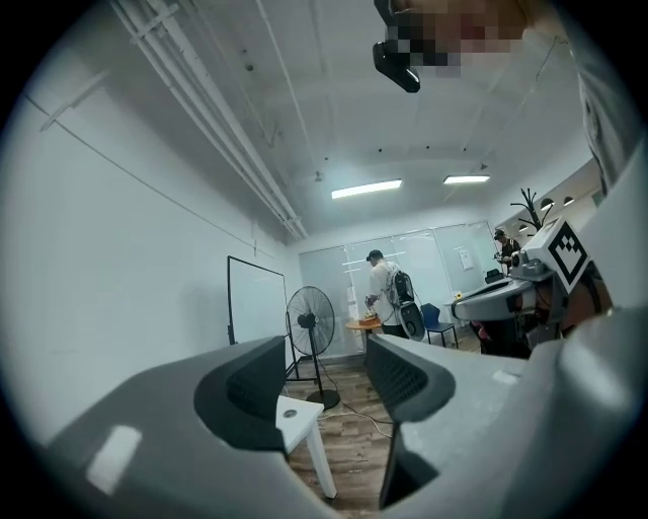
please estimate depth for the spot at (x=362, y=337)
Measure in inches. The depth is 110.7 inches.
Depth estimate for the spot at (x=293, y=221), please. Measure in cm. Around 262.0 centimeters.
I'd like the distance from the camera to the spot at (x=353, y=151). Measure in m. Somewhere near 2.428 meters.
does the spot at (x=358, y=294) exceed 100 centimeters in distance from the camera yes
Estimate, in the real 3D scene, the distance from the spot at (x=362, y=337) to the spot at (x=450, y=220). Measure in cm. 342.0 centimeters or so.
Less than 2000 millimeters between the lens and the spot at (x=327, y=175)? no
